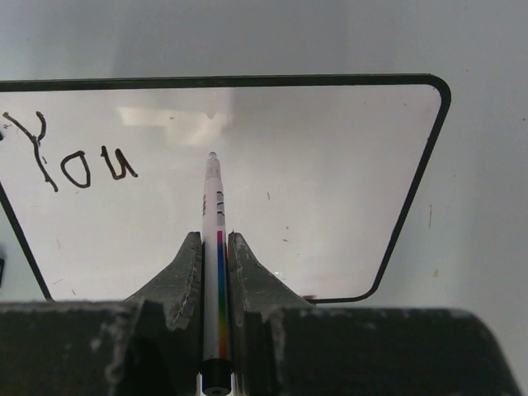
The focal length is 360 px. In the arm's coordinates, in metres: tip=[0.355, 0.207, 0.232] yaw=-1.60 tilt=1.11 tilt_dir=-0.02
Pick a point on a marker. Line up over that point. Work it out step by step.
Marker: pixel (217, 366)
Where the gripper would land: (217, 240)
Offset right in the picture ≈ 0.001 m
Offset up in the picture ≈ -0.036 m
Picture right, in the arm's axes = (cos(yaw), sin(yaw)) = (cos(-1.60), sin(-1.60)) = (-0.029, -1.000)
Picture up, in the arm's axes = (-sin(yaw), cos(yaw)) = (1.000, -0.029)
Move = offset right · picture right + offset up · picture up = 0.001 · (-0.029, -1.000) + (-0.036) · (1.000, -0.029) = (-0.036, 0.000) m
Target = tip + move = (0.355, 0.207) + (-0.036, 0.000) = (0.319, 0.207) m
Length of the move = √((-0.036)² + 0.000²) = 0.036 m
Lined up before moving (within 0.02 m)? 0.036 ≥ 0.02, so no
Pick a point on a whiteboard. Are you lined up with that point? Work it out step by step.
Whiteboard: pixel (322, 139)
Where the gripper would land: (217, 240)
Offset right in the picture ≈ 0.064 m
Offset up in the picture ≈ 0.071 m
Picture right, in the arm's axes = (cos(yaw), sin(yaw)) = (cos(-1.60), sin(-1.60)) = (-0.029, -1.000)
Picture up, in the arm's axes = (-sin(yaw), cos(yaw)) = (1.000, -0.029)
Move = offset right · picture right + offset up · picture up = 0.064 · (-0.029, -1.000) + 0.071 · (1.000, -0.029) = (0.069, -0.066) m
Target = tip + move = (0.355, 0.207) + (0.069, -0.066) = (0.424, 0.141) m
Length of the move = √(0.069² + (-0.066)²) = 0.095 m
Lined up (within 0.02 m)? 0.095 ≥ 0.02, so no
